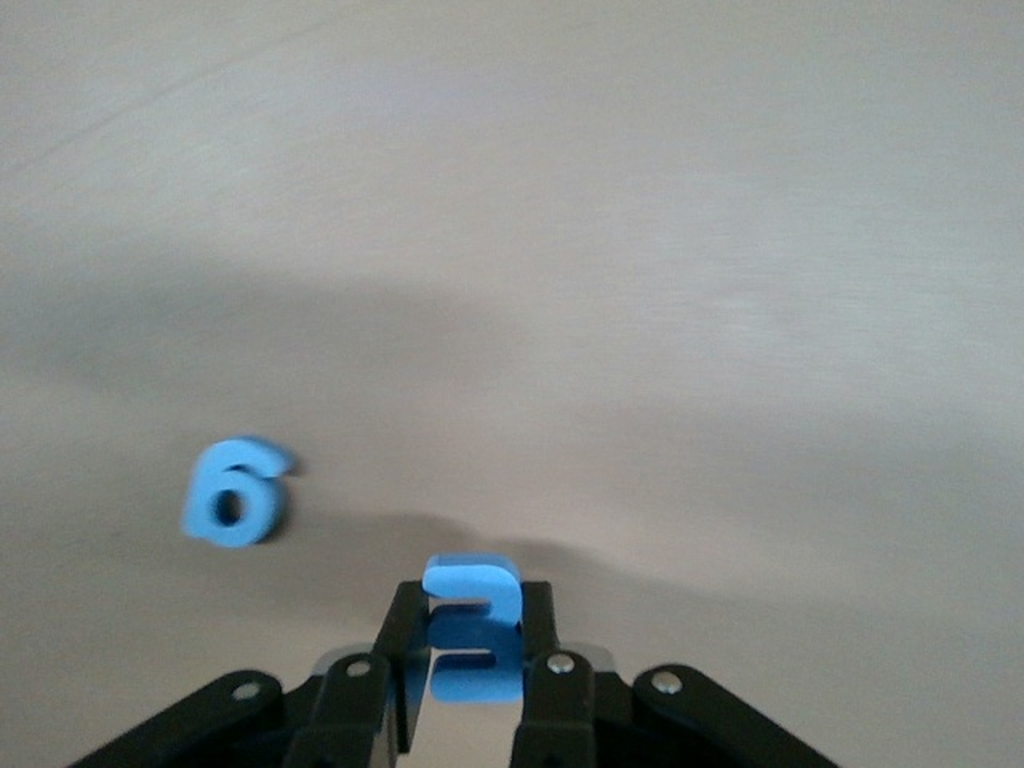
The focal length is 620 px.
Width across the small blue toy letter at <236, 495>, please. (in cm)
Roughly 2.6cm.

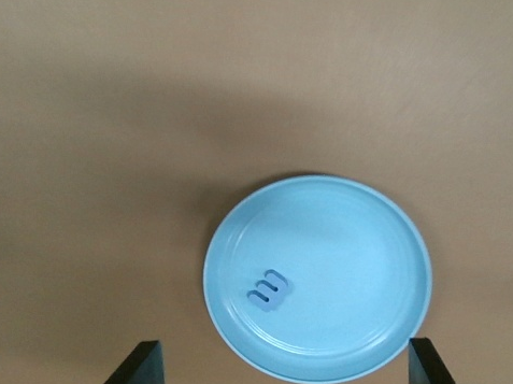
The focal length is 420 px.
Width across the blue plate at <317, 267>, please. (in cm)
Roughly 19.6cm.

